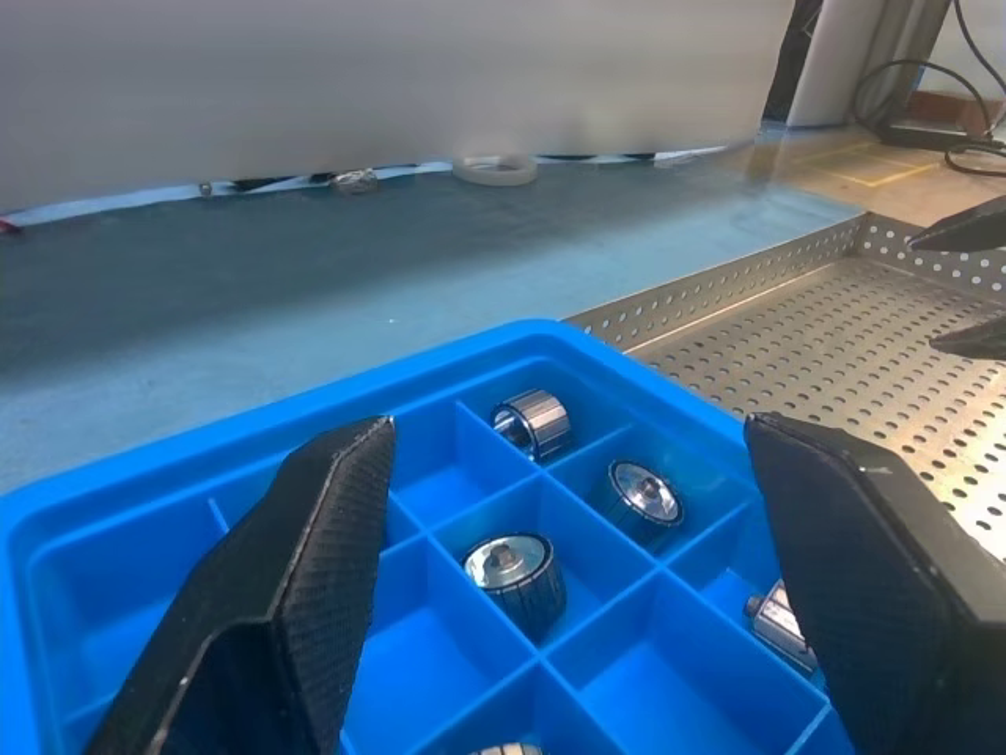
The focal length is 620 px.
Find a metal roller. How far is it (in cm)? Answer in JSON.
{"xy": [532, 420], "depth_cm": 26.4}
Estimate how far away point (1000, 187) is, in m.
0.77
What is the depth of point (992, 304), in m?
0.47
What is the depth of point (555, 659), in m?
0.17
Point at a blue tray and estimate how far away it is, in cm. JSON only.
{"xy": [651, 664], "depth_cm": 20.3}
